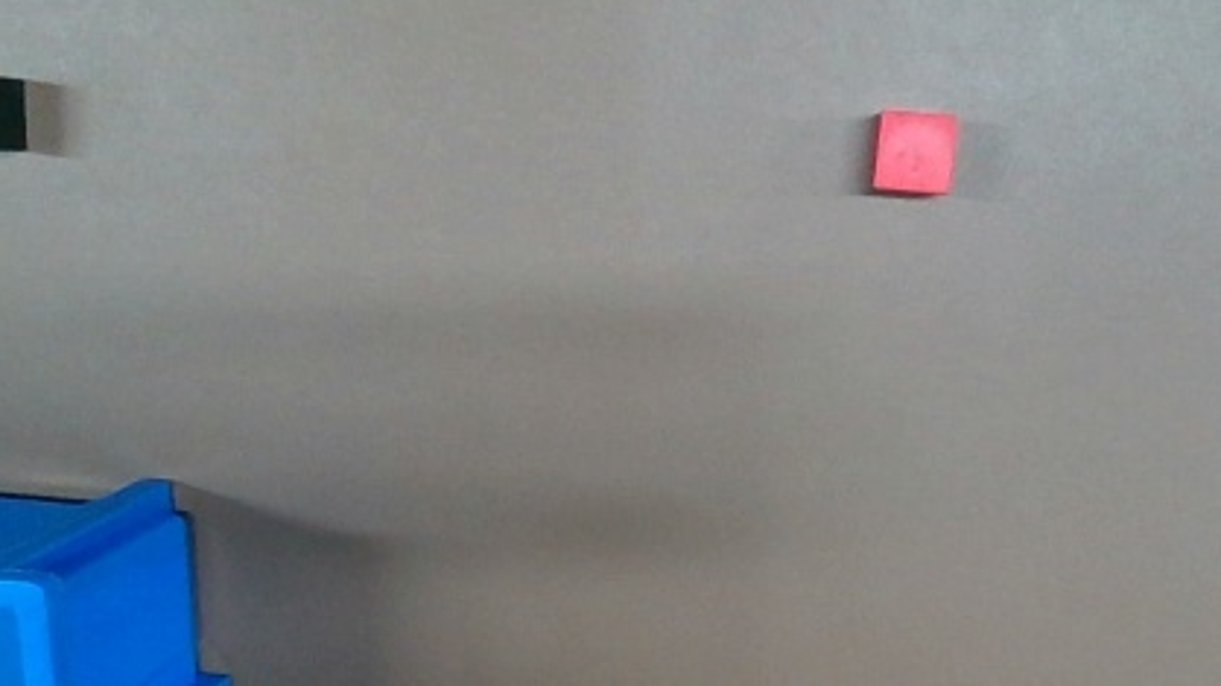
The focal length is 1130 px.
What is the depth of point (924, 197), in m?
0.549
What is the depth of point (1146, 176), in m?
0.540
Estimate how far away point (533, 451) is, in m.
0.597
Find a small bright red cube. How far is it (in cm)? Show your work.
Position in the image: (915, 141)
Edges: (915, 112), (915, 194)
Apparent size = 194 - 112 = 82 px
Real size: about 3.6 cm
Depth = focal length * real size / apparent size = 1130 * 3.6 / 82 = 49.6 cm
